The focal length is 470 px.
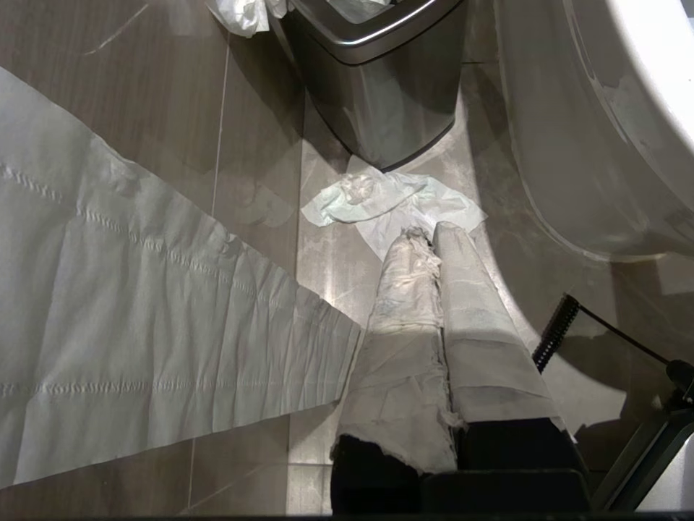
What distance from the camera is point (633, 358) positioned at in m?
0.602

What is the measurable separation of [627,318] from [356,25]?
0.516m

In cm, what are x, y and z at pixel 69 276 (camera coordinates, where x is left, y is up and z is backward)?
(8.1, -0.5, -14.4)

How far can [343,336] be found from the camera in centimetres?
52.5

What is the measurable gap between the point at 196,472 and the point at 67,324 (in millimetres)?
319

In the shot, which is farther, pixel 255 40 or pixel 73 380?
pixel 255 40

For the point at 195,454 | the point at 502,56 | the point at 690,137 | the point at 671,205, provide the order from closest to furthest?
the point at 690,137, the point at 671,205, the point at 195,454, the point at 502,56

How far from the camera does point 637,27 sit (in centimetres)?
27.6

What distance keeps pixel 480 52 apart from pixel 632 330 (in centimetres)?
49.4

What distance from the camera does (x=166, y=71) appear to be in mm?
375

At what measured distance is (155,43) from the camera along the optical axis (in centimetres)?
36.0

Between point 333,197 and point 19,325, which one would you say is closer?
point 19,325

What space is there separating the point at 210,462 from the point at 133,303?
0.317 meters

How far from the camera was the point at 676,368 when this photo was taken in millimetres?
482

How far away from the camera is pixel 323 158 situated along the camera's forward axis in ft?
2.469

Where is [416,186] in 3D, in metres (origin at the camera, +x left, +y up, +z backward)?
(-0.107, 0.111, -0.700)

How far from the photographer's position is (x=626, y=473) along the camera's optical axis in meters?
0.392

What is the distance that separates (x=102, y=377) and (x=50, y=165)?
0.224ft

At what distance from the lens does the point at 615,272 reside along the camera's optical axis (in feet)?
2.070

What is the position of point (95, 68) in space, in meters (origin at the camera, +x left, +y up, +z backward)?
(0.153, 0.117, -0.297)

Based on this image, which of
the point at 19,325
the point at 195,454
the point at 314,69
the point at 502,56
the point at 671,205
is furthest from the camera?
the point at 502,56

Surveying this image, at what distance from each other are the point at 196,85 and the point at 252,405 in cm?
28.6

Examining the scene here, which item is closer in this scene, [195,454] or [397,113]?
[195,454]
